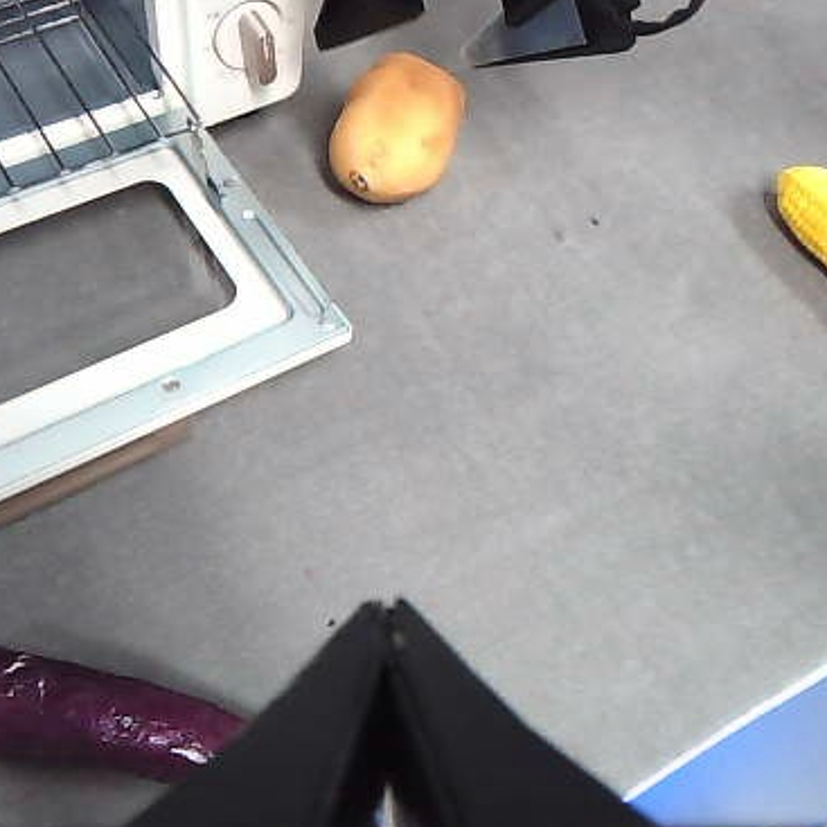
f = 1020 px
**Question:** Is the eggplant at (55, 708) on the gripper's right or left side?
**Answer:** left

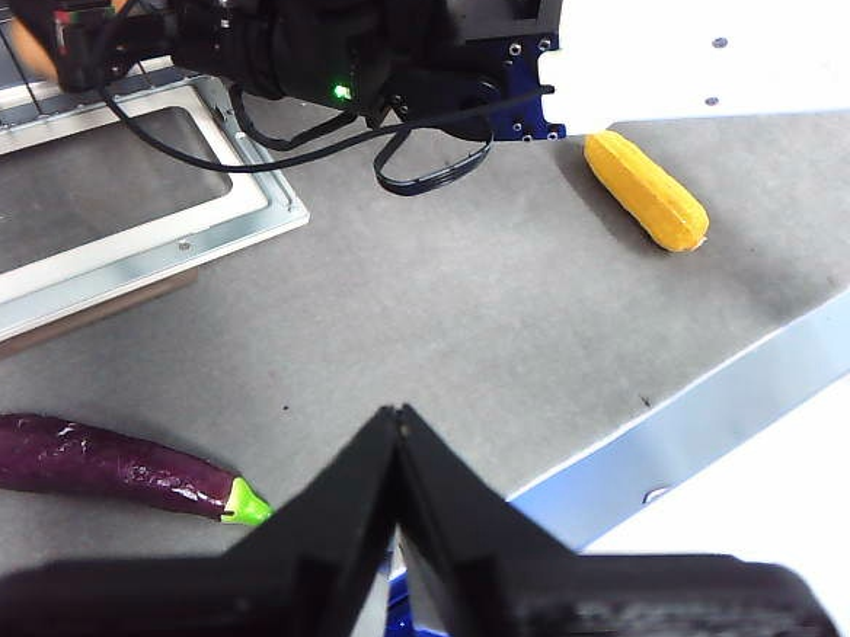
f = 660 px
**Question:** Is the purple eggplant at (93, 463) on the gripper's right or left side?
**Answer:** left

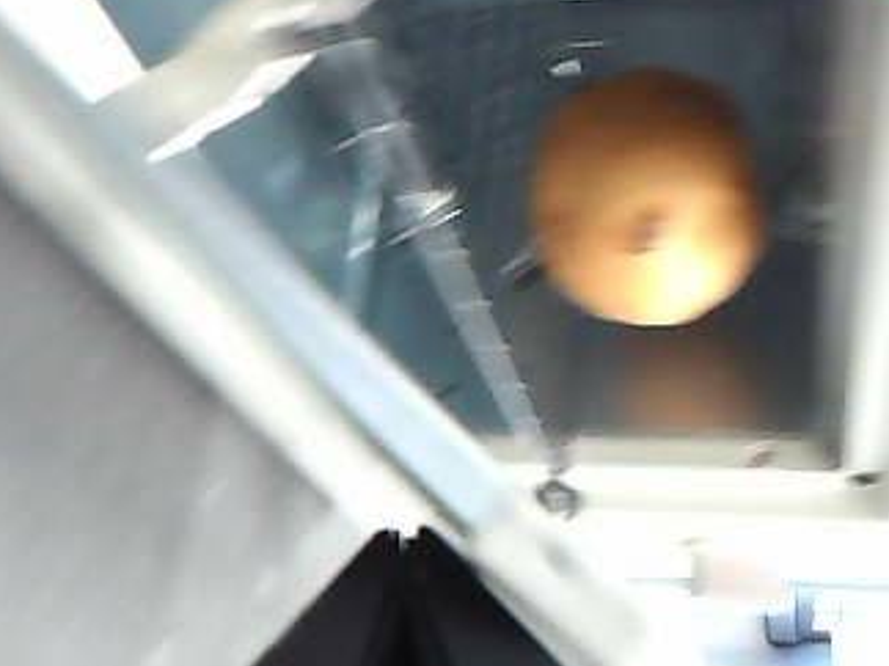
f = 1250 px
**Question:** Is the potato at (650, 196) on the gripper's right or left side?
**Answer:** right

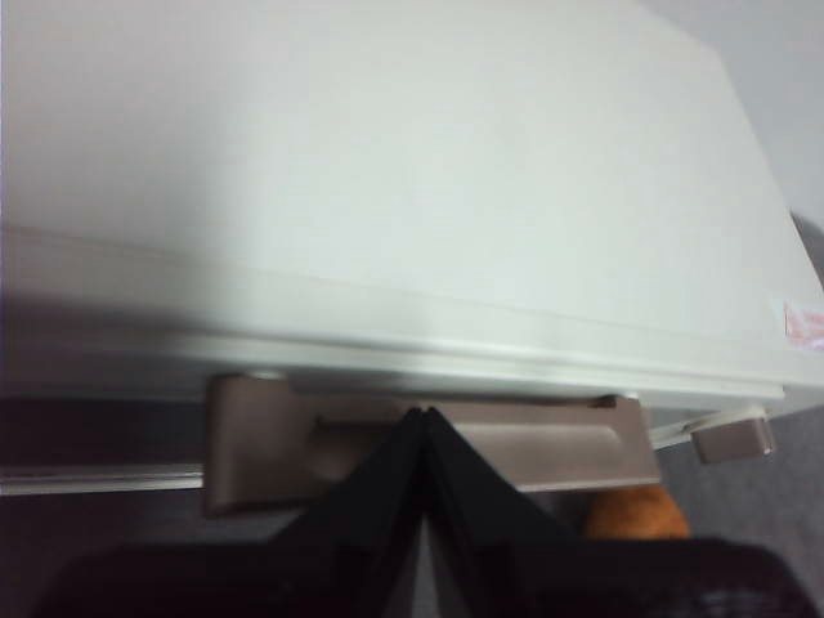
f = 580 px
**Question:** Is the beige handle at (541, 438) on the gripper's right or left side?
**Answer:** right

